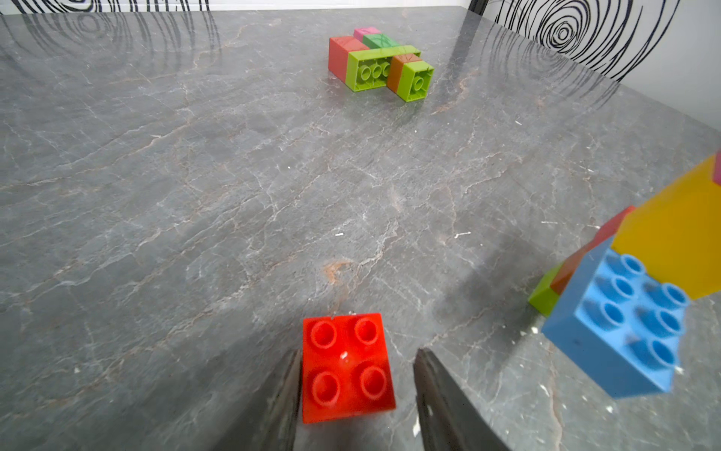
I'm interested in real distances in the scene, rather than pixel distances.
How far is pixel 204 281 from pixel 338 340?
91mm

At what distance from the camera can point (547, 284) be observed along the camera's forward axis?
153mm

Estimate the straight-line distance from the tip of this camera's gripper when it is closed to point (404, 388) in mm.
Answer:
43

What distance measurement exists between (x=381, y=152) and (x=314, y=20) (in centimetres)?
32.1

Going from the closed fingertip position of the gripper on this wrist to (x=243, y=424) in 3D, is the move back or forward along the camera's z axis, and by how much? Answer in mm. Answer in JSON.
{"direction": "back", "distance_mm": 33}

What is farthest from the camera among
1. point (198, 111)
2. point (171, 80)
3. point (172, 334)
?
point (171, 80)

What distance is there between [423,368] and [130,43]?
40.9 cm

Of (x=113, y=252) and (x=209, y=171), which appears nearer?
(x=113, y=252)

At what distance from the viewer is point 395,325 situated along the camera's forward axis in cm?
14.1

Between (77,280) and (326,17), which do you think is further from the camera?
(326,17)

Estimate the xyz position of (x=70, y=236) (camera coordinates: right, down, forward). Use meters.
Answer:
(-0.164, 0.005, 0.143)

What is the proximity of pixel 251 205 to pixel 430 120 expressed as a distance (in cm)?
20.8

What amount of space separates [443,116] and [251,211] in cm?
23.3

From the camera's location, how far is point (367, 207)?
0.190 metres

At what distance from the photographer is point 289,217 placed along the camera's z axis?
0.569 ft

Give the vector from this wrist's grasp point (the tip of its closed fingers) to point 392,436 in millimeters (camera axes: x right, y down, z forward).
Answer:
(15, 36, 17)

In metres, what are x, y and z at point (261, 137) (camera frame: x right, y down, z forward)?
(-0.084, -0.073, 0.219)

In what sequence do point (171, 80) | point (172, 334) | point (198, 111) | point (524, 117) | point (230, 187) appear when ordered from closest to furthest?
point (172, 334) < point (230, 187) < point (198, 111) < point (171, 80) < point (524, 117)

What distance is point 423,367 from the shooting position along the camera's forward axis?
0.086 metres

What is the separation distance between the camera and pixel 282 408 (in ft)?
0.238

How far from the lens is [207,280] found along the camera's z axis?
0.459 ft

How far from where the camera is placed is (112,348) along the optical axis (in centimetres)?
11.6

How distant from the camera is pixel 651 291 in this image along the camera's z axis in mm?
105

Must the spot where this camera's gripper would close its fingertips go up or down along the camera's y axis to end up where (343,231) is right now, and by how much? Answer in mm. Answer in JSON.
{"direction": "up", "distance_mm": 48}

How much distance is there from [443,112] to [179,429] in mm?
326

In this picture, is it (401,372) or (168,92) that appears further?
(168,92)

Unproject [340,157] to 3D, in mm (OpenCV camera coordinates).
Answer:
(-15, -56, 218)
